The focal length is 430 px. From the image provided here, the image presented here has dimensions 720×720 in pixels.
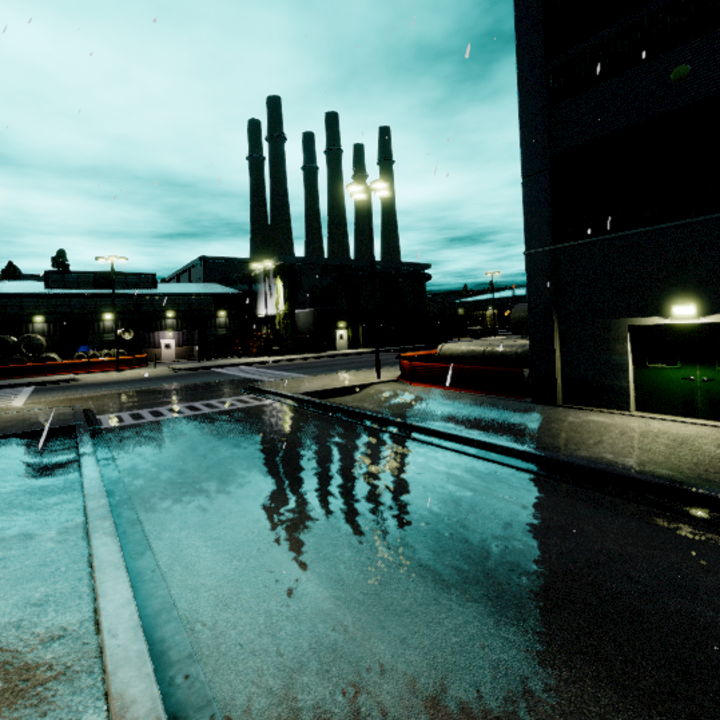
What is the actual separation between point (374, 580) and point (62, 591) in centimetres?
391

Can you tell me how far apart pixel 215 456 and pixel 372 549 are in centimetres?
601

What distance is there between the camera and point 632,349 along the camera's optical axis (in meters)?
12.5

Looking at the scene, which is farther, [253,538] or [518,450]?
[518,450]

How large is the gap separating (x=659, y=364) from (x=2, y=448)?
1846 centimetres

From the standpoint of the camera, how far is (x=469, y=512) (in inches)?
276

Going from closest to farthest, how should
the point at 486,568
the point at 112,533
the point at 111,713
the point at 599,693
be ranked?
the point at 111,713 < the point at 599,693 < the point at 486,568 < the point at 112,533

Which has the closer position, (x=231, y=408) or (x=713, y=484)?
(x=713, y=484)

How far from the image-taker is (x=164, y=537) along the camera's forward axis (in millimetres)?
6547

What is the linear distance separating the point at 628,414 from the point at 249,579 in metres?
11.4

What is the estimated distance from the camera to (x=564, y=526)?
21.1 ft

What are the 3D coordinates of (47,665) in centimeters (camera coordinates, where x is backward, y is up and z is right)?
(-439, -306, -314)

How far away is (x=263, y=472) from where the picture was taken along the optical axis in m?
9.33

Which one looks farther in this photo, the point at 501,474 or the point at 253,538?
the point at 501,474

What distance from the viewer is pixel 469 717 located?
3484 millimetres

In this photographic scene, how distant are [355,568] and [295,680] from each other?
1.76m

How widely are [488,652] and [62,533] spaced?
666cm

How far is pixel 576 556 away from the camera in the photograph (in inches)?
222

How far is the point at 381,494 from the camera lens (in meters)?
7.84

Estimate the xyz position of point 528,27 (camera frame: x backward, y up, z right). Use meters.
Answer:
(-13.46, 10.84, 5.48)

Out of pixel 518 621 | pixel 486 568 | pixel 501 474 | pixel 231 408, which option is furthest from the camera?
pixel 231 408

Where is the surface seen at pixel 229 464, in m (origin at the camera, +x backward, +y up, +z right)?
(-9.98, -2.40, -3.05)

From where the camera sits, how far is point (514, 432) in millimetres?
12455
